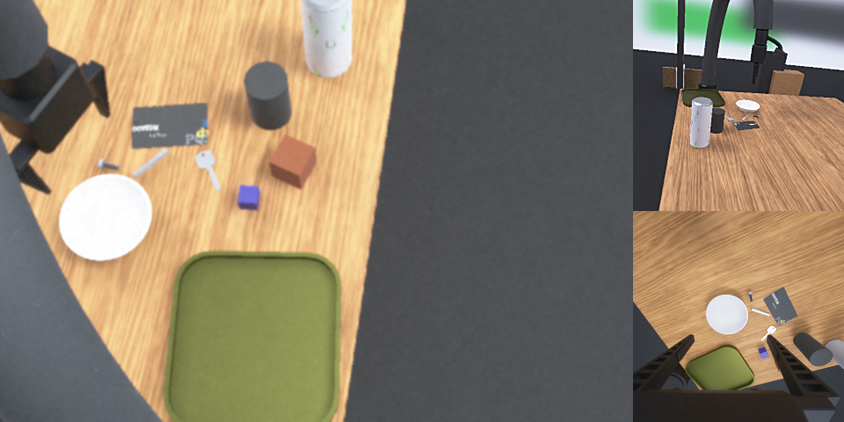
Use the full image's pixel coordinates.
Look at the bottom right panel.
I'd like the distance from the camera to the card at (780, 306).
It's 0.238 m away.
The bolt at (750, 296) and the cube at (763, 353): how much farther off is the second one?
Estimated 0.039 m.
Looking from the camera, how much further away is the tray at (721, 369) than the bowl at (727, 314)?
The tray at (721, 369) sits 0.064 m further back.
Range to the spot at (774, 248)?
Close to 0.198 m.
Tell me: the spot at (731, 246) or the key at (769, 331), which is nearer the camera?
It's the spot at (731, 246).
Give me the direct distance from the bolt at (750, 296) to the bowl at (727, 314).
0.074 m or so.
